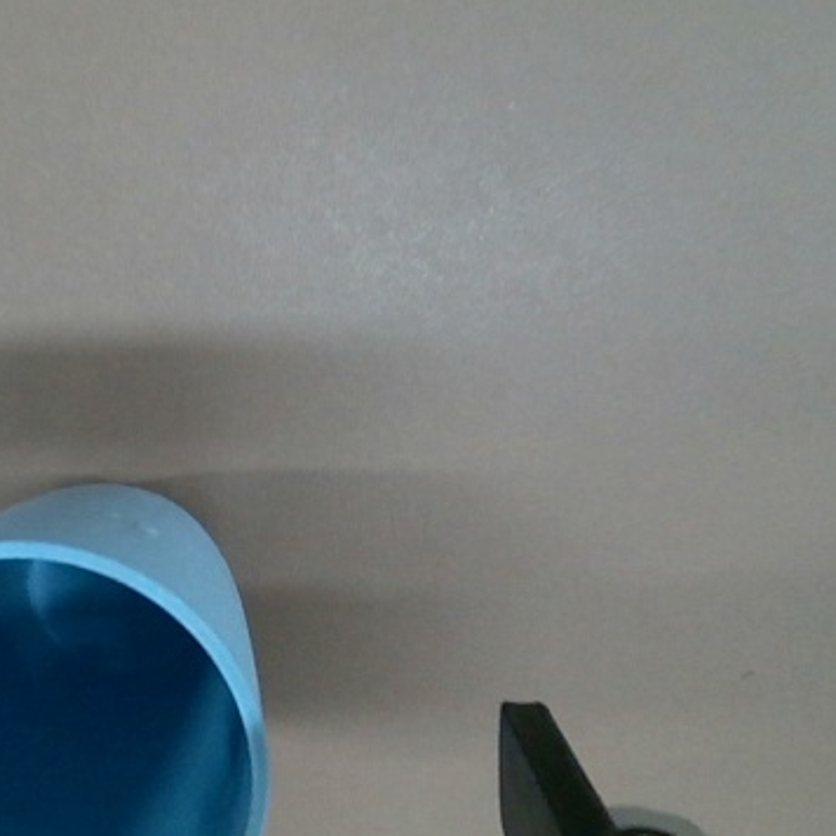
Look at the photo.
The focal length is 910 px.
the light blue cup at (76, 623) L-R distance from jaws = Left by 45 millimeters
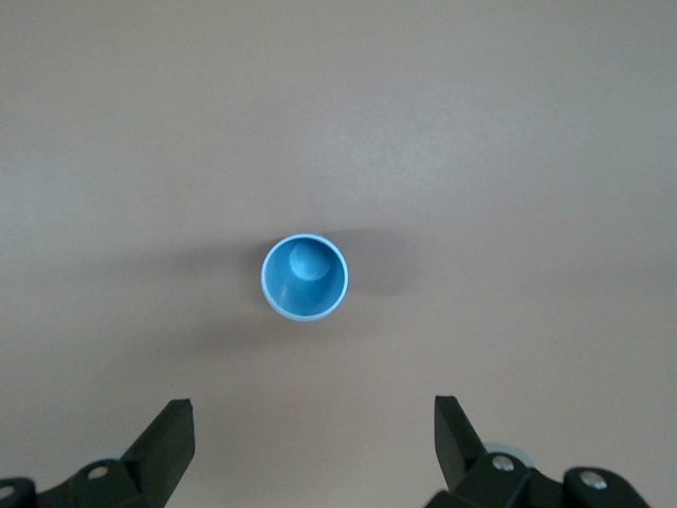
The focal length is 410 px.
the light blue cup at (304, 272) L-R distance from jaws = Left by 28 millimeters
